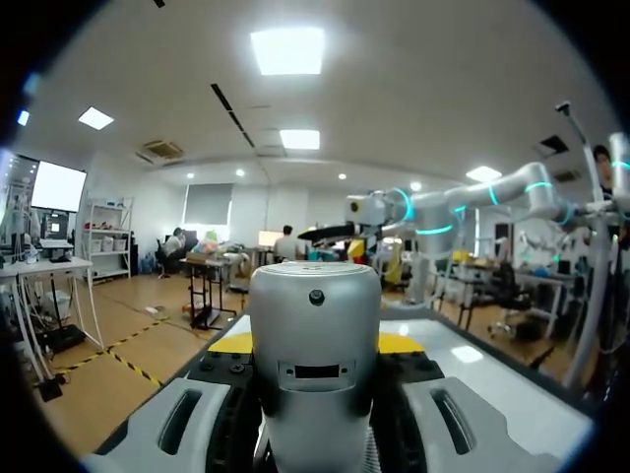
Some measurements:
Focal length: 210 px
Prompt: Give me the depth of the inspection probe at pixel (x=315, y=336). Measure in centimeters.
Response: 6.6

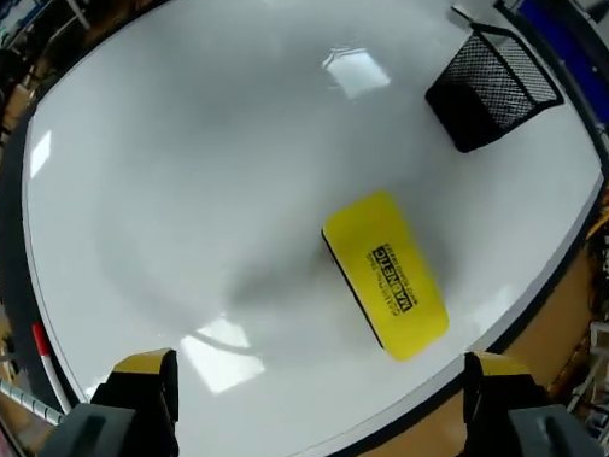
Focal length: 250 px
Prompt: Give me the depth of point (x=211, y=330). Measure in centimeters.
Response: 16.8

